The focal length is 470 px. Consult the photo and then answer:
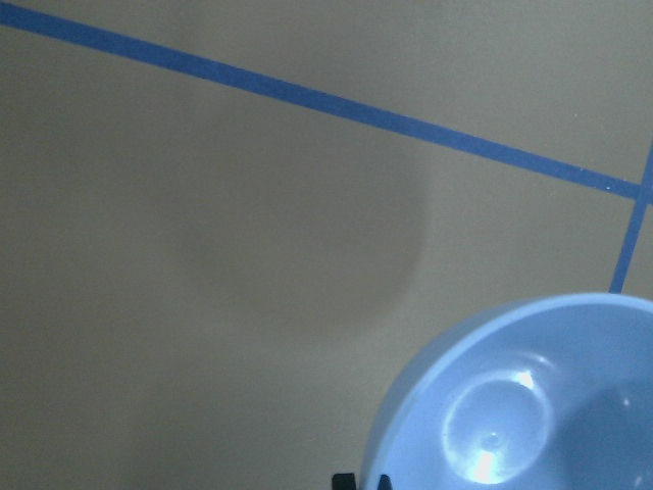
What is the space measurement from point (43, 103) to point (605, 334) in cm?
27.6

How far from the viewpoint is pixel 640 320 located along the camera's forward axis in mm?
176

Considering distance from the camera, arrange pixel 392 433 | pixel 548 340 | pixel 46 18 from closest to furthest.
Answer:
1. pixel 392 433
2. pixel 548 340
3. pixel 46 18

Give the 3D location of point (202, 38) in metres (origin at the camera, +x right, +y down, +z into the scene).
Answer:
(-0.064, -0.108, 0.246)

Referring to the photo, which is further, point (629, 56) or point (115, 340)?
point (629, 56)

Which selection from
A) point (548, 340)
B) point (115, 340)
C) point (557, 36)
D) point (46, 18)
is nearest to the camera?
point (548, 340)

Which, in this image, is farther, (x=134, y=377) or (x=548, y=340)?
(x=134, y=377)

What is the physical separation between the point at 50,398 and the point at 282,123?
200 mm

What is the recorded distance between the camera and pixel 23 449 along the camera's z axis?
0.264 meters

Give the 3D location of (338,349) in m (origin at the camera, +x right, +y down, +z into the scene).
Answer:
(0.007, 0.063, 0.292)

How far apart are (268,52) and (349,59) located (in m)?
0.044

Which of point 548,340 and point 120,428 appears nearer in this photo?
point 548,340

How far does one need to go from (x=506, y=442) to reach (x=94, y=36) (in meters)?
0.271

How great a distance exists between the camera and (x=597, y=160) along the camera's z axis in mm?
306

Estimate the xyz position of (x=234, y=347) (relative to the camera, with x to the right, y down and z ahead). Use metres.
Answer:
(-0.054, 0.059, 0.278)

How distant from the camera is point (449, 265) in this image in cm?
29.7

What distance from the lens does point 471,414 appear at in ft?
0.647

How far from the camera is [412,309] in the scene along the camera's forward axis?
297mm

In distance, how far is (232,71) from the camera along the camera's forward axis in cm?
25.1

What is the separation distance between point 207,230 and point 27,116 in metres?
0.104

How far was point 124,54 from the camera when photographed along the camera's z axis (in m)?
0.240

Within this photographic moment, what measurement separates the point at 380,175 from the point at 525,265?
0.383 ft

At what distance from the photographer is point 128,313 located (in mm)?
263
